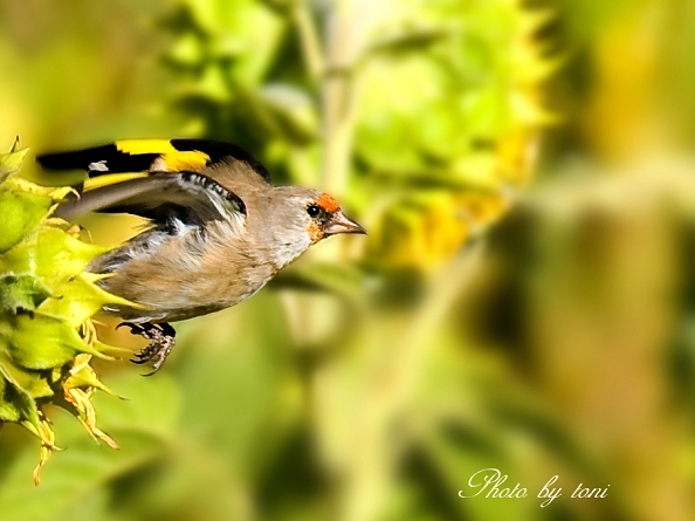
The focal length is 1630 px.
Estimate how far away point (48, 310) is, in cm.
40.9
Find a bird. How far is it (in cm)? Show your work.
Location: (191, 227)
Opposite edges: (55, 216), (364, 232)
Apparent span = sqrt((364 - 55)**2 + (232 - 216)**2) = 309 px
Physical span ~ 10.0 cm
Distance = focal length * physical span / apparent span = 1630 * 10.0 / 309 = 52.8 cm
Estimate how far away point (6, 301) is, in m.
0.413
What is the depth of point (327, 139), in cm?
65.1
